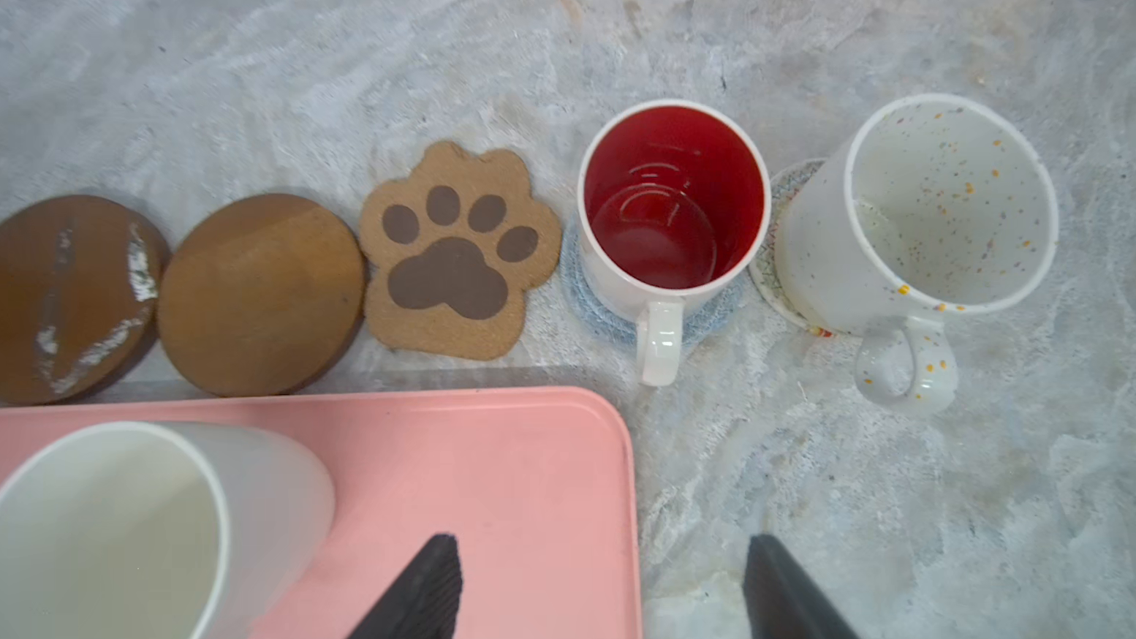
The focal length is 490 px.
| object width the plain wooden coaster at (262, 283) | 10.7 centimeters |
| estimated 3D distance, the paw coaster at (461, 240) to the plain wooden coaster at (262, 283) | 10.9 centimeters |
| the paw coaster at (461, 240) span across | 11.3 centimeters |
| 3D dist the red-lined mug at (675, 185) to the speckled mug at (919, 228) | 13.7 centimeters |
